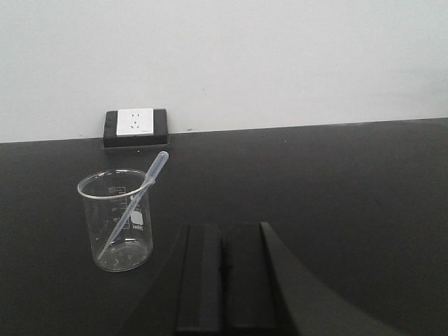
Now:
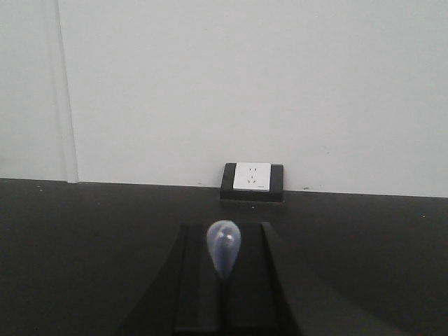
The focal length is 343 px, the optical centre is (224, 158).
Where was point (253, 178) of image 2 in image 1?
[136, 124]
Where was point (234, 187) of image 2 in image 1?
[118, 134]
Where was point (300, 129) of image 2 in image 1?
[178, 72]
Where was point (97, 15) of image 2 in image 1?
out of view
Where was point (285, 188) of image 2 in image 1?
[170, 132]
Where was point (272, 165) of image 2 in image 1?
[155, 110]
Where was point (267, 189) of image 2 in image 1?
[151, 133]
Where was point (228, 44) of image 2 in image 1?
out of view
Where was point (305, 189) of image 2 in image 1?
[189, 130]
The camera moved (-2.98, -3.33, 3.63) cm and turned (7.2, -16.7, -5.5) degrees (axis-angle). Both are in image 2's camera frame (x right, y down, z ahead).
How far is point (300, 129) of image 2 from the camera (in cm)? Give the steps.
In image 1: (178, 72)
Lens distortion: small
With the camera's turn undone = (178, 72) rotated by (-7.2, 16.7, 5.5) degrees = (285, 117)
Parallax in x = 285 − 300 = -15 px
Pixels from centre = 285 − 224 = 61 px
Depth = (focal length × move right − pixels from centre × move ahead) ÷ parallax = (343 × (-2.98) − 61 × 3.63) ÷ (-15) = (-1022.14 − 221.43) ÷ (-15) = -1243.57 ÷ (-15) = 82.9 cm
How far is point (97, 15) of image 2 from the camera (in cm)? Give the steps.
In image 1: out of view, so can't triangulate
Depth by eye ≈ 85.9 cm
